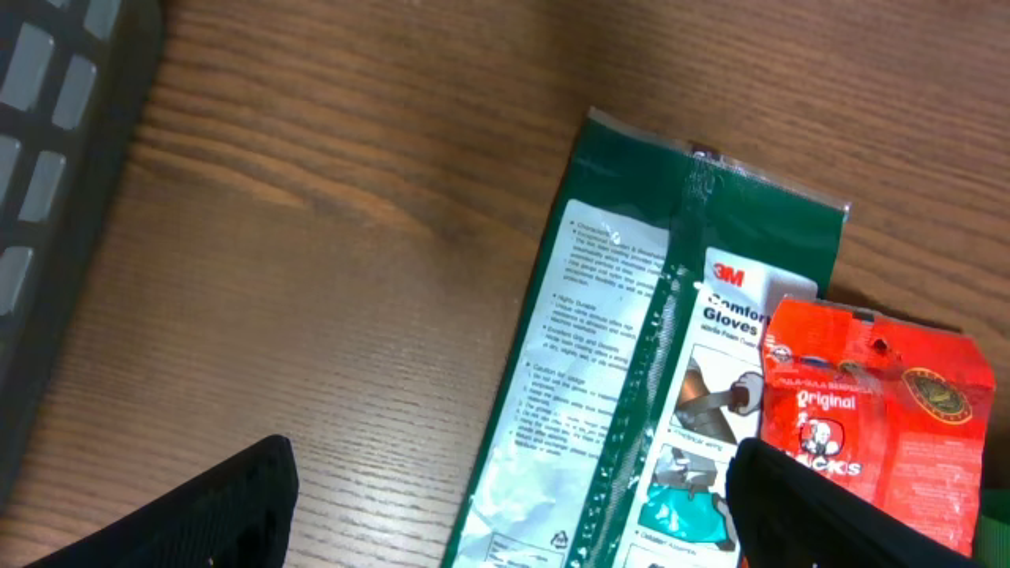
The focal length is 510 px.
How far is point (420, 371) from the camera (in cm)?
24.4
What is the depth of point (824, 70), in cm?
26.1
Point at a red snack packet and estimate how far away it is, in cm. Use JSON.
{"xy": [878, 381], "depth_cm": 22.7}
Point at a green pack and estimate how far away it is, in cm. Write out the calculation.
Pixel: (682, 243)
Edge pixels: (517, 337), (759, 416)
Size in the image = √((759 - 517)² + (416 - 337)²) = 255 px
Actual size ≈ 11.6 cm
Depth = focal length · actual size / size in the image = 510 · 11.6 / 255 = 23.2 cm
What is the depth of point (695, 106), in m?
0.257
